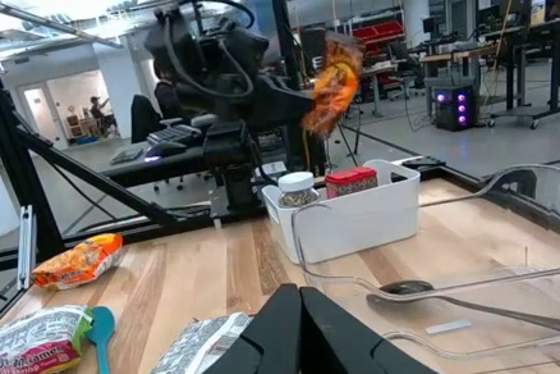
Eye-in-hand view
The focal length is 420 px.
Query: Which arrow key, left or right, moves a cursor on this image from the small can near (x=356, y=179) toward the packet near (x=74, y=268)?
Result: Left.
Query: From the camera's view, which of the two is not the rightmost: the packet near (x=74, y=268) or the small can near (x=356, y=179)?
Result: The packet.
